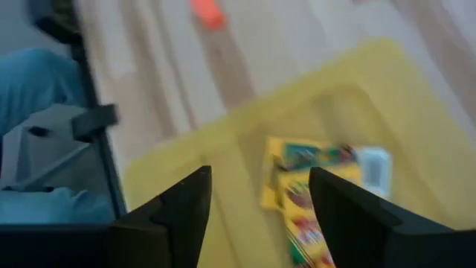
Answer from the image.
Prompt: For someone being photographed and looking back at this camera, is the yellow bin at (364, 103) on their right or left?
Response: Left

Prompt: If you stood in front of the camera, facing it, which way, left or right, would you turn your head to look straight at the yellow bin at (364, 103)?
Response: Left

